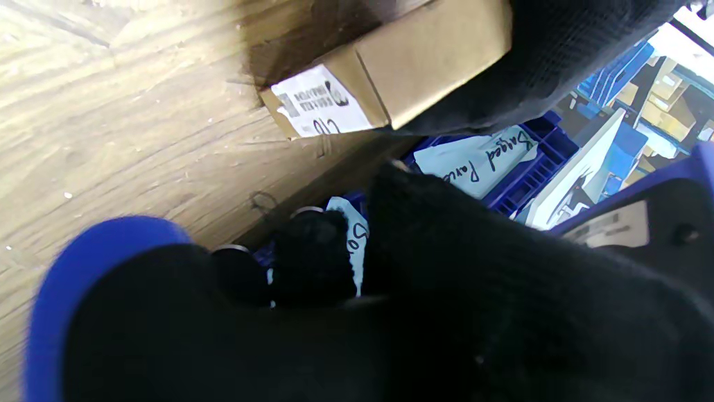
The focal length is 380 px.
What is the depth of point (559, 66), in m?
0.17
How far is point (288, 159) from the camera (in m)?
0.28
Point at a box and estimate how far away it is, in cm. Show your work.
Location: (370, 85)
Edge pixels: (375, 30), (417, 115)
Size in pixels = √((417 − 375)² + (115 − 30)²) = 95 px
Real size ≈ 3.5 cm
Depth = focal length × real size / size in pixels = 380 × 3.5 / 95 = 14.0 cm
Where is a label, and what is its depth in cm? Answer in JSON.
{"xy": [311, 92], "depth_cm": 18.2}
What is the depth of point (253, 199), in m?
0.29
